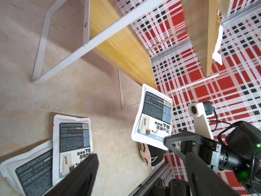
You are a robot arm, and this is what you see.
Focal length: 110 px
Measured left/right from the fingertips, the floor pouches at (73, 135) sits 0.150 m left.
The gripper's remaining advance to be level with the floor pouches at (73, 135) is 0.117 m.
